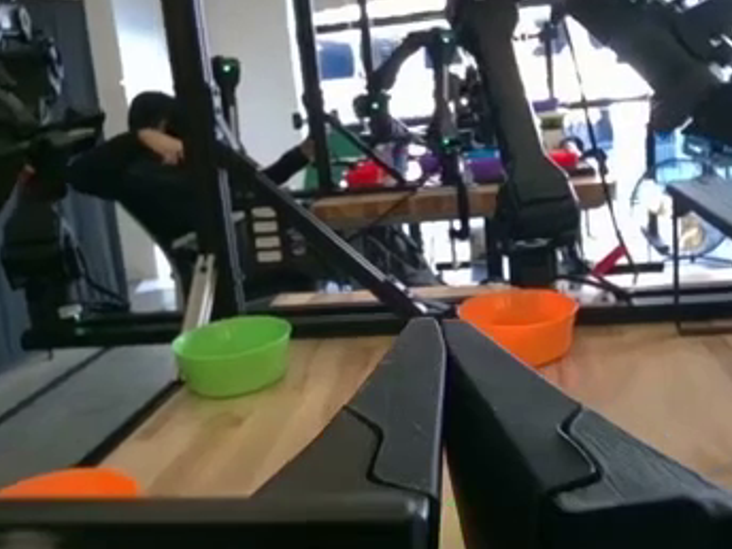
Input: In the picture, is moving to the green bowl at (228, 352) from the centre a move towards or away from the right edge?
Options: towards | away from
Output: away from
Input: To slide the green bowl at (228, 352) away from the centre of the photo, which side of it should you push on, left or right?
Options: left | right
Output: right
